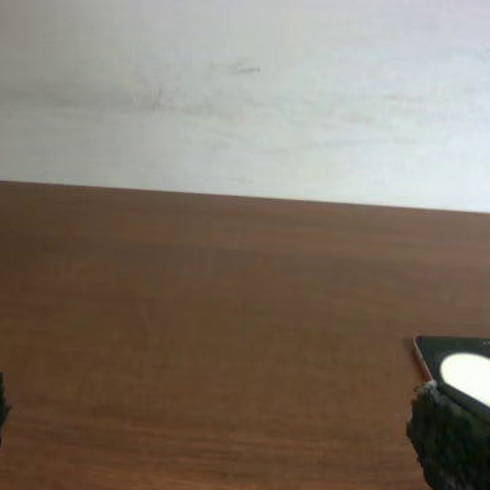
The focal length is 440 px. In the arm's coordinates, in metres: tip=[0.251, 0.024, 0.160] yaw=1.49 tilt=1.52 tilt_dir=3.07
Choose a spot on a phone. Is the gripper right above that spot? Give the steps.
Phone: at (468, 362)
Going straight down, the gripper lands: below the picture
Gap right in the picture ≈ 0.196 m
Gap up in the picture ≈ 0.187 m
Picture right, in the arm's axes = (cos(yaw), sin(yaw)) = (cos(1.49), sin(1.49)) = (0.081, 0.997)
Picture up, in the arm's axes = (-sin(yaw), cos(yaw)) = (-0.997, 0.081)
Move = gap right × picture right + gap up × picture up = 0.196 × (0.081, 0.997) + 0.187 × (-0.997, 0.081) = (-0.171, 0.211) m
New position = tip + move = (0.251, 0.024) + (-0.171, 0.211) = (0.080, 0.235) m
Distance to move = √((-0.171)² + 0.211²) = 0.272 m
Lined up (within 0.02 m)? 0.272 ≥ 0.02, so no
